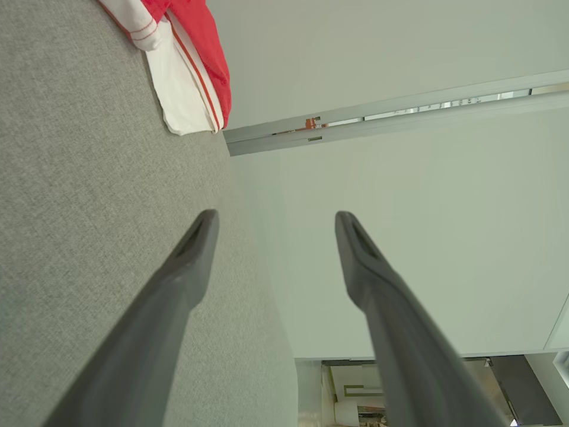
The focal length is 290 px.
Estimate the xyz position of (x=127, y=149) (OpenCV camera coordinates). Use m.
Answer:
(-0.114, -0.046, 0.203)

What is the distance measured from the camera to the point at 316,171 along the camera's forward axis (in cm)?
78.2

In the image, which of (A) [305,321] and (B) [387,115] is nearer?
(B) [387,115]

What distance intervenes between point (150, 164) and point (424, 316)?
22.1 cm

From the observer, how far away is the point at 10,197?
12.5cm

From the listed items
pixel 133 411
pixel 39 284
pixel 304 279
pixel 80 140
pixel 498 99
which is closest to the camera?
pixel 133 411

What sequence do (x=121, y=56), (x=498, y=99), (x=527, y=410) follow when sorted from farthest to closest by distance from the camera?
(x=527, y=410) > (x=498, y=99) > (x=121, y=56)

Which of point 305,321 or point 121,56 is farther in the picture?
point 305,321

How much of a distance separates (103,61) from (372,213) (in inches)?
30.02

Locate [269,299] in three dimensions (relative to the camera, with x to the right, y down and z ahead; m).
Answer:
(-0.028, 0.159, 0.544)

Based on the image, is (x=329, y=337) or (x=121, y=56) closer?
(x=121, y=56)

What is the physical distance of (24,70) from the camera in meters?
0.134

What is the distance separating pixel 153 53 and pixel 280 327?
541mm

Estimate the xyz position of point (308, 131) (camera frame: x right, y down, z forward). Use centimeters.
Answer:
(6.0, -20.6, 72.4)

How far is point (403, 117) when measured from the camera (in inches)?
27.19

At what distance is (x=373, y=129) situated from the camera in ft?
2.333

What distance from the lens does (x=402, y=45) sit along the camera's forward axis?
1.993ft

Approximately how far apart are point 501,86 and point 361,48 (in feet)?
1.045

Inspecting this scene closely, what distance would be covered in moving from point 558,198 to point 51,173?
105.9 centimetres

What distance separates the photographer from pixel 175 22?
0.267 meters

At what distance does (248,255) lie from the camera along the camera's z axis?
1.465 feet

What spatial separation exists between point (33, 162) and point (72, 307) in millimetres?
80

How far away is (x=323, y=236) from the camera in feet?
2.959
